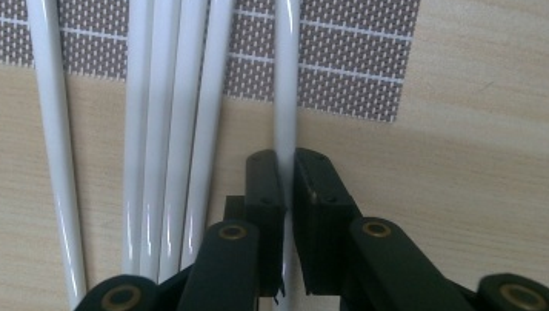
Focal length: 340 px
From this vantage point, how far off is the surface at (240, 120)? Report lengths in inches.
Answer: About 4.2 inches.
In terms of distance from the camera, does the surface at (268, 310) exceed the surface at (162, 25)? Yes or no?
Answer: Yes.
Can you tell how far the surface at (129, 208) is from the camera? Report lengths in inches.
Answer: About 4.3 inches.
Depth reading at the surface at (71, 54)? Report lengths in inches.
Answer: About 4.0 inches.
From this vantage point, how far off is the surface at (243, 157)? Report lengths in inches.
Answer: About 4.3 inches.
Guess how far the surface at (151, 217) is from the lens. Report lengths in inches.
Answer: About 4.3 inches.
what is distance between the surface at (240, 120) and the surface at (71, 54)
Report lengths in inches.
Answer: About 2.3 inches.
